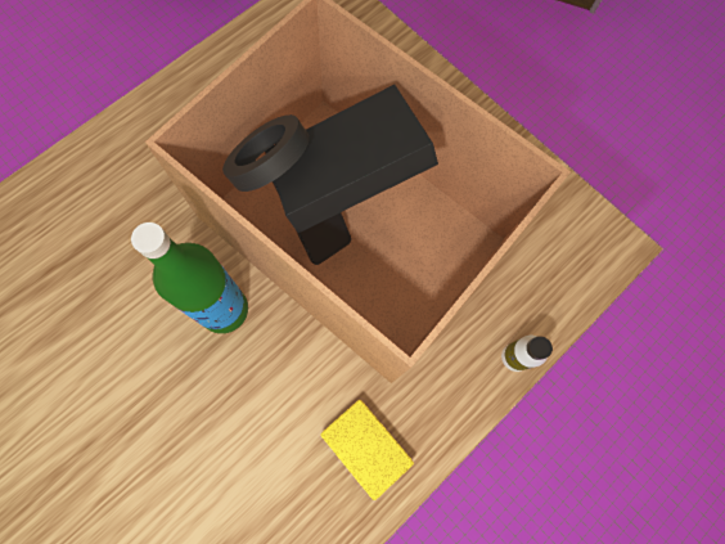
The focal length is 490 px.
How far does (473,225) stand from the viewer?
796 millimetres

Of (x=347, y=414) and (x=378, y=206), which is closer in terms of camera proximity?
(x=347, y=414)

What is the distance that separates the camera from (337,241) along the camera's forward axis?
2.491 feet

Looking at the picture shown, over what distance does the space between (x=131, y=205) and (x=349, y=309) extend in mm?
465

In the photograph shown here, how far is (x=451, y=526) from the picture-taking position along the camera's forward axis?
1375 millimetres

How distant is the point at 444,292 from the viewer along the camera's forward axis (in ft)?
2.498

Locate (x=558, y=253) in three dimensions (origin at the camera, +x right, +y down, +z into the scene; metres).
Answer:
(0.312, -0.028, 0.791)

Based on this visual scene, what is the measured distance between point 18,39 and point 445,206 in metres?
1.860

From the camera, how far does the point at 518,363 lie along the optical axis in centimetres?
68.4

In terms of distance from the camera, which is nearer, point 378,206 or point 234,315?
point 234,315

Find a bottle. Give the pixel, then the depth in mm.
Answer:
(526, 353), 658 mm

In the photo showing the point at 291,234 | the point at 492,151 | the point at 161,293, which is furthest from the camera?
the point at 291,234

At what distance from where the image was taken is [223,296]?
1.976 feet

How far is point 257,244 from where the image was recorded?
1.917ft

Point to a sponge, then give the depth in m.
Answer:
(366, 449), 0.658 m

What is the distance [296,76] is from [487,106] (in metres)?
0.342

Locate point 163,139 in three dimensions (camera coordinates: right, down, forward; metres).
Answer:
(-0.237, -0.158, 0.587)

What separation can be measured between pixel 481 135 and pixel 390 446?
42.6 cm

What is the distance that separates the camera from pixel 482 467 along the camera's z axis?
1.425 metres
